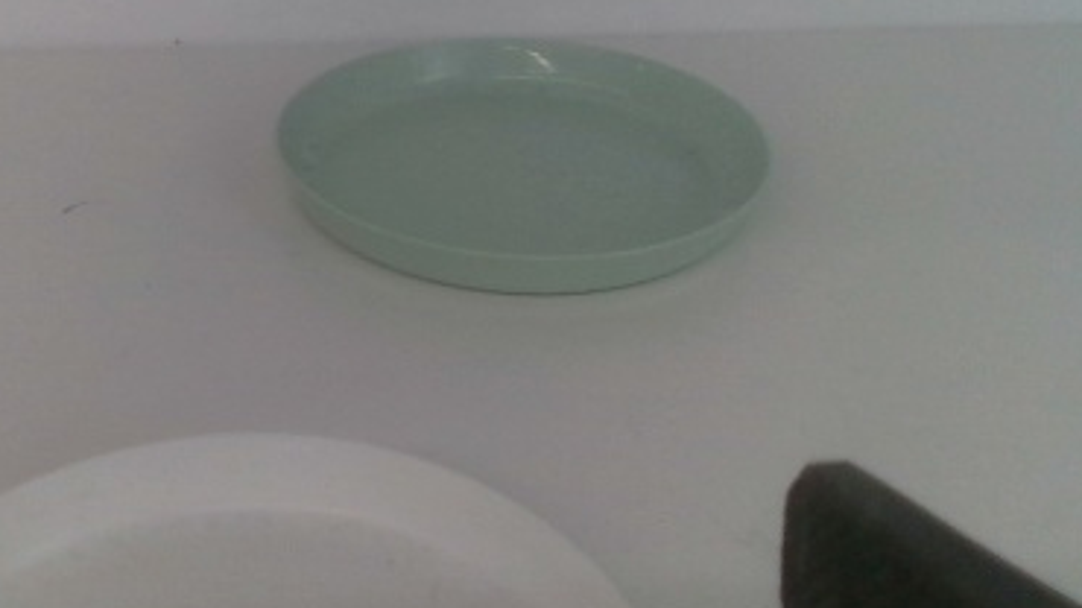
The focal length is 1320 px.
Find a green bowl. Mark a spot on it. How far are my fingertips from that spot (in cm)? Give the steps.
Where the fingertips would meet: at (404, 561), depth ≈ 11.9 cm
Green bowl: at (519, 165), depth ≈ 53.9 cm
Ahead = object depth − fingertip depth = 53.9 − 11.9 = 42.0 cm
Right of the fingertips ≈ 6.0 cm
Down from the fingertips ≈ -6.1 cm
Straight-line distance = √(ahead² + right² + down²) = √(42.0² + 6.0² + (-6.1)²) = 42.9 cm
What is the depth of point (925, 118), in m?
0.578
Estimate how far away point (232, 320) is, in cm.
43.6
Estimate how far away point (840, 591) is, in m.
0.105
